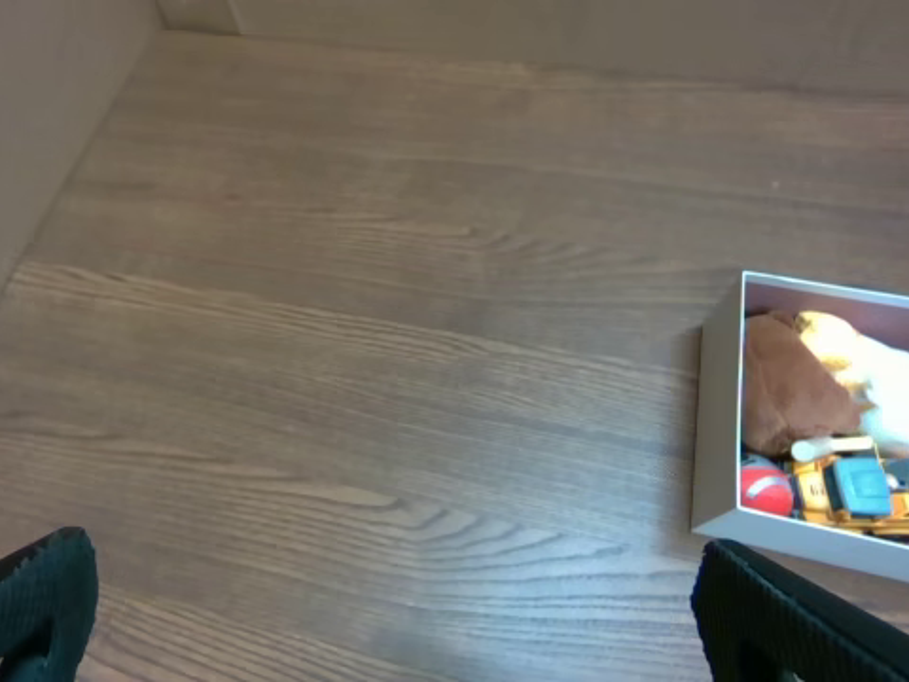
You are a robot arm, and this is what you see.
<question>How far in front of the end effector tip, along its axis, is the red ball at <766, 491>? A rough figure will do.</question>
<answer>28 cm.</answer>
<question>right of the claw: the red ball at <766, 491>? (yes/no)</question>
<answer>Yes.</answer>
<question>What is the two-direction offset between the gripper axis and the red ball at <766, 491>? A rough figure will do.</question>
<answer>Right: 26 cm, then down: 22 cm.</answer>
